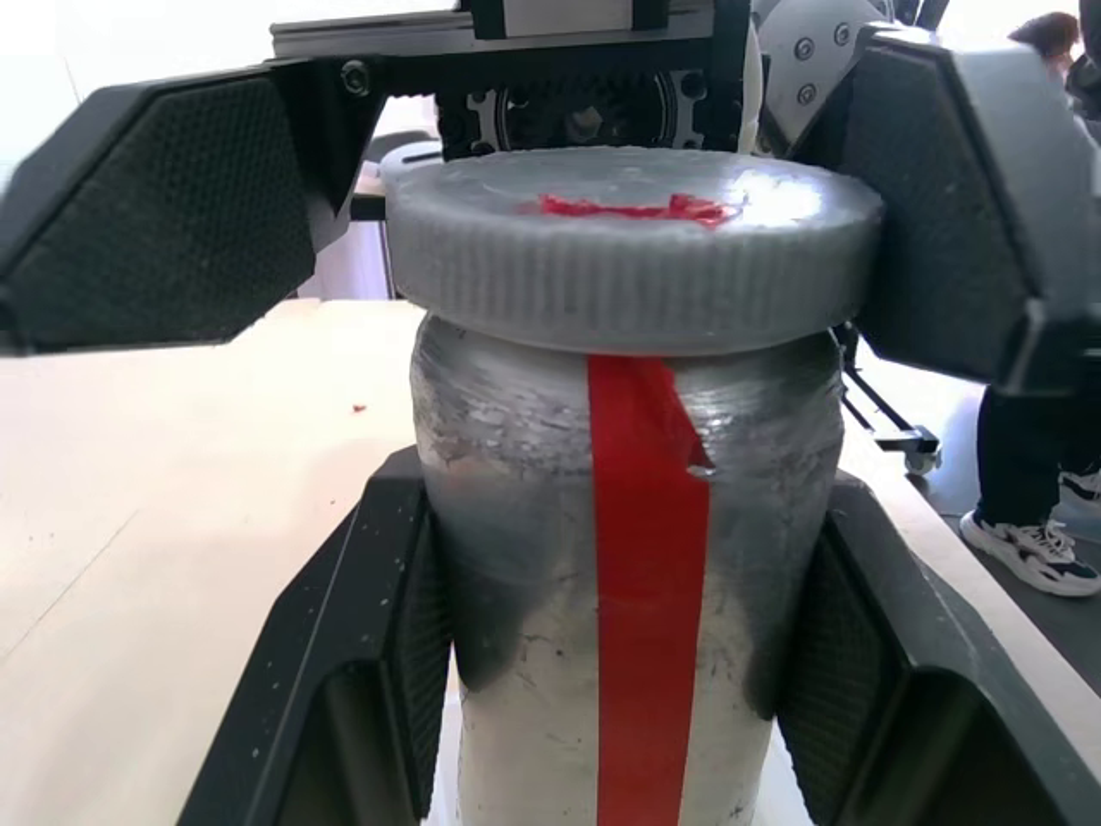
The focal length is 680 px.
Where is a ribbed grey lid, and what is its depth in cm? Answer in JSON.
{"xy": [809, 279], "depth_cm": 5.5}
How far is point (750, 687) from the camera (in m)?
0.07
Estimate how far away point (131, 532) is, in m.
0.32
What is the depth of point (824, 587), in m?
0.07
